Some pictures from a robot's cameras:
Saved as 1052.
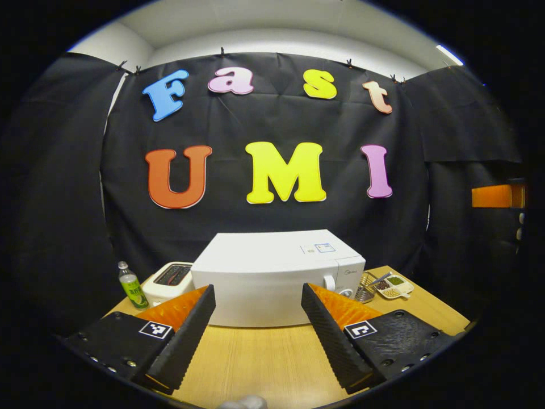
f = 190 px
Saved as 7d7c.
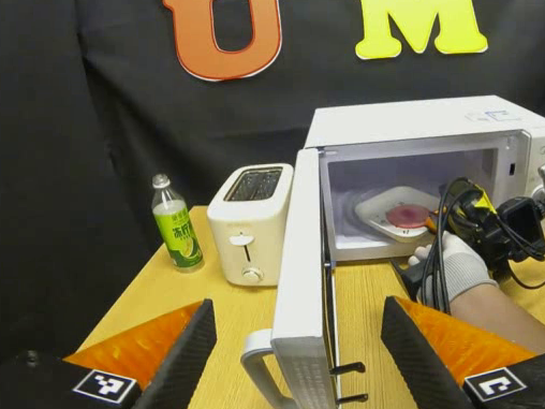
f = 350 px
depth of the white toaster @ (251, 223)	0.488 m
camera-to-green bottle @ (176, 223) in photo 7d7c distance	0.559 m
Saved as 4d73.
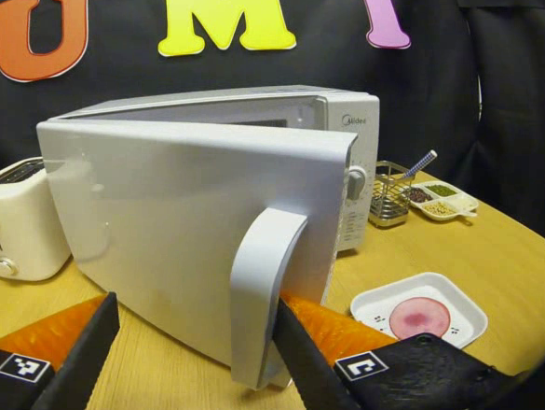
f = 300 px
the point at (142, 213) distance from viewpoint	0.182 m
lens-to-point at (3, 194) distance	0.250 m
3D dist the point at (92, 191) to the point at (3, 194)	0.176 m
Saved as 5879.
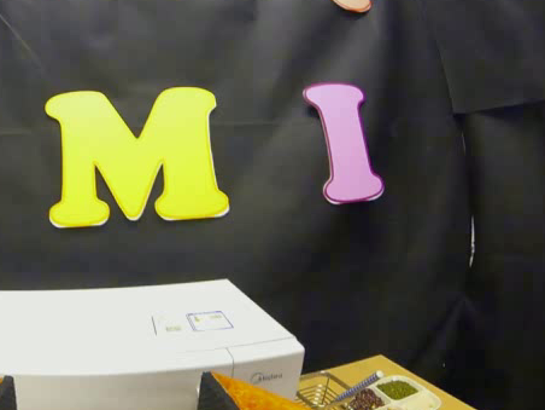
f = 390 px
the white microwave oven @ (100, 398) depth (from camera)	0.260 m
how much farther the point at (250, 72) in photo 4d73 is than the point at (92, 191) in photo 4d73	0.447 m
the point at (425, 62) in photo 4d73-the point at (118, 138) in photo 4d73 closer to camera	the point at (118, 138) in photo 4d73
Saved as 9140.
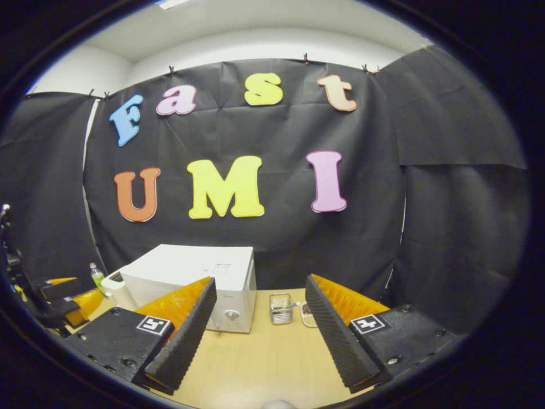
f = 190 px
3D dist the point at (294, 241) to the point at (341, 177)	0.414 m
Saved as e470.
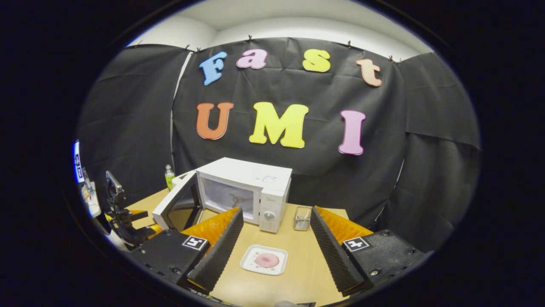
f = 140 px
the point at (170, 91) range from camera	0.838 m
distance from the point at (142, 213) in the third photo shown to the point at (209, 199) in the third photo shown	0.064 m
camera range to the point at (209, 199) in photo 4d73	0.148 m
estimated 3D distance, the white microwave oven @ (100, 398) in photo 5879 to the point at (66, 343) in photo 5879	0.074 m
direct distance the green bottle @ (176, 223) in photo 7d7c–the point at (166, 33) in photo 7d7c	0.528 m
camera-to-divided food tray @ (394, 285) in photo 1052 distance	0.501 m
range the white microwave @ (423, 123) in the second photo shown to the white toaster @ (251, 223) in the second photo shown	0.311 m
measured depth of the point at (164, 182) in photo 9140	0.785 m
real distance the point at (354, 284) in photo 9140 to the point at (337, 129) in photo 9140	0.937 m
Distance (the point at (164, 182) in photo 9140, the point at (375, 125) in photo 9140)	1.149 m
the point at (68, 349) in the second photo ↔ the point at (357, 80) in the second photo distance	1.119 m
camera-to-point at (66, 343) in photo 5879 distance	0.297 m
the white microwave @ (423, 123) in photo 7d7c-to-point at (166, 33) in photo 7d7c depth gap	0.231 m
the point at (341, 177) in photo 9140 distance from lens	0.826 m
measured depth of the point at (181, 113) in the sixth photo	0.958 m
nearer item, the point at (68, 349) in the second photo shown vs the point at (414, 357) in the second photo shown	the point at (414, 357) in the second photo shown
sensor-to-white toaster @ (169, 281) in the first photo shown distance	0.378 m
